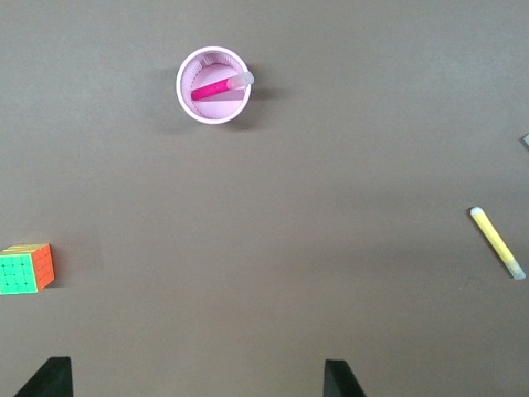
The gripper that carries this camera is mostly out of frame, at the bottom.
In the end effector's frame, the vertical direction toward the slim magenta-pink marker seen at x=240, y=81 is up.
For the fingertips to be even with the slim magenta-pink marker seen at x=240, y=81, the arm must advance 36.0 cm.
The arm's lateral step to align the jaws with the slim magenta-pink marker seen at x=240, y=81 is 2.8 cm to the right.
